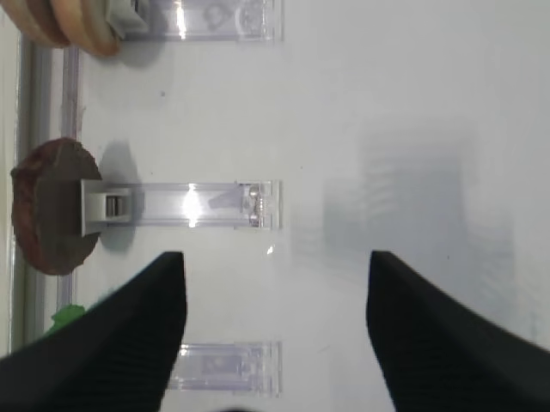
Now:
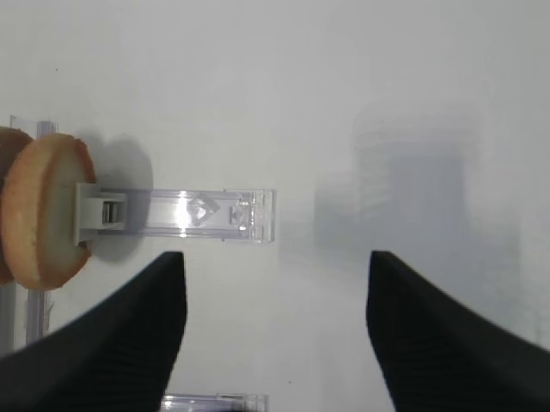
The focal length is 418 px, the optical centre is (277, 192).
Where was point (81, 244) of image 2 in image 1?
[110, 26]
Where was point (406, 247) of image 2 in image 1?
[405, 40]
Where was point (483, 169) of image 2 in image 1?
out of view
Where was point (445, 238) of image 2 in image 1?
[440, 29]
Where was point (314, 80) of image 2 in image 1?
out of view
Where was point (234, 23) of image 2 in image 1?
out of view
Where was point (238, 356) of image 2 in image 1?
[253, 147]
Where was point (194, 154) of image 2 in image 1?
out of view
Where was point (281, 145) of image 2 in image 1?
out of view
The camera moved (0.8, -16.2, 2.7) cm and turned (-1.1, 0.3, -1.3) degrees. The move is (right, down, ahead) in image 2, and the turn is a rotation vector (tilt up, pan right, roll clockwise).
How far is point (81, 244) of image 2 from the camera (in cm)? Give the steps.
Same point in image 1: (110, 26)
Lens distortion: small
Corrected for the turn = (110, 26) rotated by (1.1, -0.3, 1.3) degrees = (110, 12)
Parallax in y = 12 - 244 = -232 px
Pixels from centre = 12 - 192 = -180 px
Depth = (focal length · move down - pixels from centre · move ahead) / parallax = (418 · (-16.2) - (-180) · 2.7) / (-232) = (-6771.6 - (-486)) / (-232) = -6285.6 / (-232) = 27.1 cm
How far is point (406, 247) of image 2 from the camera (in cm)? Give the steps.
Same point in image 1: (405, 40)
Lens distortion: small
Corrected for the turn = (405, 40) rotated by (1.1, -0.3, 1.3) degrees = (407, 34)
Parallax in y = 34 - 247 = -213 px
Pixels from centre = 34 - 192 = -158 px
Depth = (focal length · move down - pixels from centre · move ahead) / parallax = (418 · (-16.2) - (-158) · 2.7) / (-213) = (-6771.6 - (-426.6)) / (-213) = -6345 / (-213) = 29.8 cm
